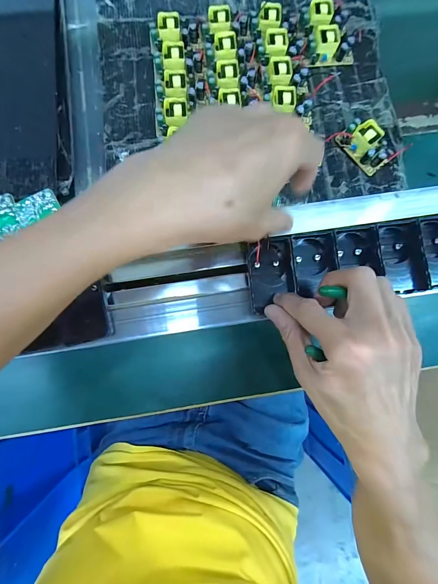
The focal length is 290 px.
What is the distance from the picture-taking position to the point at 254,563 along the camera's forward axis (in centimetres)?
32.3

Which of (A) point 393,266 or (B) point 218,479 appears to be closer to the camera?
(A) point 393,266

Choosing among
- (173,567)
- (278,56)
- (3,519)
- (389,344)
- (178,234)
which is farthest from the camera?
(3,519)

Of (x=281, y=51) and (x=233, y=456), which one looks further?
(x=233, y=456)

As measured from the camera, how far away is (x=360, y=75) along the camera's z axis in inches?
14.45

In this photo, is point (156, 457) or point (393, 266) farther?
point (156, 457)

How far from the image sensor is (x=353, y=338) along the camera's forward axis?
19.9cm

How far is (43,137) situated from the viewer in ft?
1.099

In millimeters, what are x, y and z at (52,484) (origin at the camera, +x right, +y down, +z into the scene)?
(-308, 356, 530)

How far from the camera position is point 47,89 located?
13.48 inches

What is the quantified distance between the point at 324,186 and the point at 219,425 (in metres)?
0.366

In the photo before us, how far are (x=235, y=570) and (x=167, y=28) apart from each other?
0.625 metres

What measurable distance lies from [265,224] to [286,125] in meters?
0.059

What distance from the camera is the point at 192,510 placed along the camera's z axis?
34.1 cm

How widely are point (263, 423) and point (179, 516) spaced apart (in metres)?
0.162

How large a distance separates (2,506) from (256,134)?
572 millimetres

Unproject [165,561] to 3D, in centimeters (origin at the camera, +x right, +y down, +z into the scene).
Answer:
(-5.6, 27.8, 29.5)

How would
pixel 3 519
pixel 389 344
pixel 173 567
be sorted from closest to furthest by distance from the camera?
pixel 389 344 → pixel 173 567 → pixel 3 519

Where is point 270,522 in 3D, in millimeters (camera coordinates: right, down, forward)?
(69, 313, 390)

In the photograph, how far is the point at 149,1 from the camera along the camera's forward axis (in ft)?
1.233

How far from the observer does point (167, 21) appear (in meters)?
0.347

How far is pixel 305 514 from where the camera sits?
1.022m

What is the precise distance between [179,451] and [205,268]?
0.285m
